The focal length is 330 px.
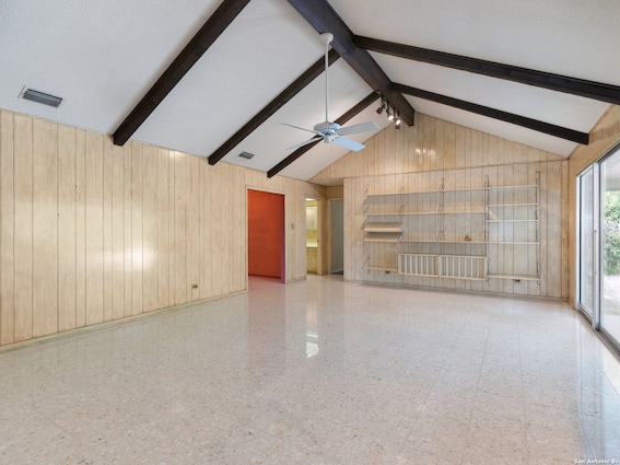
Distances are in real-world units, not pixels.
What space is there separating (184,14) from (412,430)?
13.4 feet

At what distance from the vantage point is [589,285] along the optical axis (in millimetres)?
4816

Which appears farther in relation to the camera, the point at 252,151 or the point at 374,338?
the point at 252,151

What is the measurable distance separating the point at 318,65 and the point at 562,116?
329cm

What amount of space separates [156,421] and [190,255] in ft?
12.5

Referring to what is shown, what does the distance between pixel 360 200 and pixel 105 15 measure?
5924mm

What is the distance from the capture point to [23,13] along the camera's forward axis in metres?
2.86

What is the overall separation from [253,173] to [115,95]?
3.30 m

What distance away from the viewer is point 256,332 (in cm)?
431

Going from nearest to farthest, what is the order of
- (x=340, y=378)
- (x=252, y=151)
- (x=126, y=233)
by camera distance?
(x=340, y=378) → (x=126, y=233) → (x=252, y=151)

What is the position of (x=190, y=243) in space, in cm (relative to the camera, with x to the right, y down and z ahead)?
(-209, 19, 586)

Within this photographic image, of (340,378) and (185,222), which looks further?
(185,222)

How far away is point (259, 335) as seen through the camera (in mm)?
4171

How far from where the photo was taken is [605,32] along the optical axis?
2.45 meters

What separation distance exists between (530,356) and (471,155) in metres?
4.36

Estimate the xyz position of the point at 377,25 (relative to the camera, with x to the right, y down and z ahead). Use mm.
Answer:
(770, -2344, 3732)

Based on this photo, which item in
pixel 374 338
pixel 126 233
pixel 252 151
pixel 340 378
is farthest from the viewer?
pixel 252 151

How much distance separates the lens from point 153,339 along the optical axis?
4058 millimetres

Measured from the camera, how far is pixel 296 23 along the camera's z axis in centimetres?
381

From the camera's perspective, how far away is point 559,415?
2.29 metres

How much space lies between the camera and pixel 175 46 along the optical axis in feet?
11.9

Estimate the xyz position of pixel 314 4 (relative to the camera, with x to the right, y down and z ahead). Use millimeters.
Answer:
(48, -2425, 3523)

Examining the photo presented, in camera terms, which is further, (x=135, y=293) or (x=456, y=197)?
(x=456, y=197)
